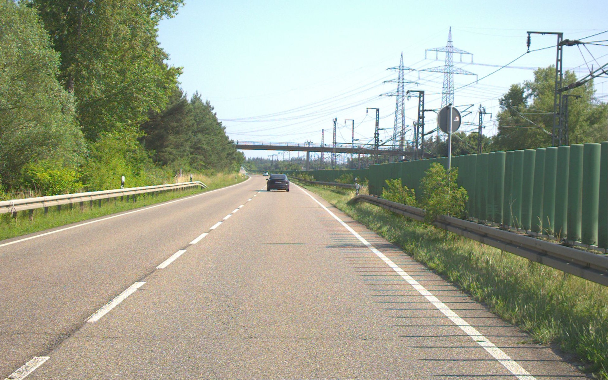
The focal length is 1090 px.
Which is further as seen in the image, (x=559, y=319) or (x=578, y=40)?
(x=578, y=40)

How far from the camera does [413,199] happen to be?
32158mm

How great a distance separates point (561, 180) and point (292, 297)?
13.6ft

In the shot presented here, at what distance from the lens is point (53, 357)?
8.90 m

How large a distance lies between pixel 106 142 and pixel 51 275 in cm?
4589

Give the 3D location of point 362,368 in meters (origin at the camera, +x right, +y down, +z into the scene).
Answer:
(0.47, 1.42, 8.51)

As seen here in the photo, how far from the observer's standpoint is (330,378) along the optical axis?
8.06 metres

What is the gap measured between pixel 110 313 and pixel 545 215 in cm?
677

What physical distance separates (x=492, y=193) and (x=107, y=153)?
41754mm

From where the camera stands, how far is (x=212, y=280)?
15.2m

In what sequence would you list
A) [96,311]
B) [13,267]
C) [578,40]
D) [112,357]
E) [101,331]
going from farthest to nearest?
[578,40]
[13,267]
[96,311]
[101,331]
[112,357]

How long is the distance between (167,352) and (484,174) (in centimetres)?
1245

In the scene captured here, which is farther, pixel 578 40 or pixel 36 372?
pixel 578 40

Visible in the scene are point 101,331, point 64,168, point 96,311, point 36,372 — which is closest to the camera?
point 36,372

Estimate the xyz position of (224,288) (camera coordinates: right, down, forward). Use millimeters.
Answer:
(-1022, 1341, 14291)

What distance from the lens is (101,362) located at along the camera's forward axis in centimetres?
859

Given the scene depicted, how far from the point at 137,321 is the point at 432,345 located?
3.06 metres

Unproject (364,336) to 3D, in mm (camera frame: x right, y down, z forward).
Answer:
(589, 1403, 10188)

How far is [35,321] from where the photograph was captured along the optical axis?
10971 millimetres

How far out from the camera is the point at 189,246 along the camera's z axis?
71.4 feet

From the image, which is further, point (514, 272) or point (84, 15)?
point (84, 15)

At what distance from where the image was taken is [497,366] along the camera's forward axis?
8.75 m

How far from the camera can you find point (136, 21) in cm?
6387
